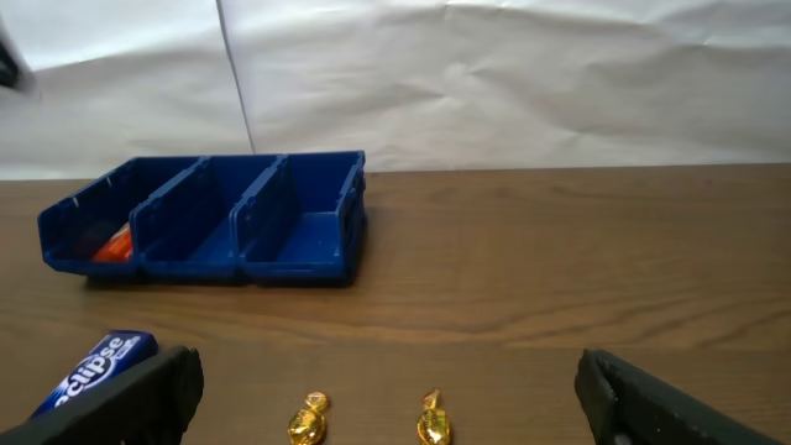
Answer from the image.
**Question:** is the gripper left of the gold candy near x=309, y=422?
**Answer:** no

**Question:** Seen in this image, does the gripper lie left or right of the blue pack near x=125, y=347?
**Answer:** right

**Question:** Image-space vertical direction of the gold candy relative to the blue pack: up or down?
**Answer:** down

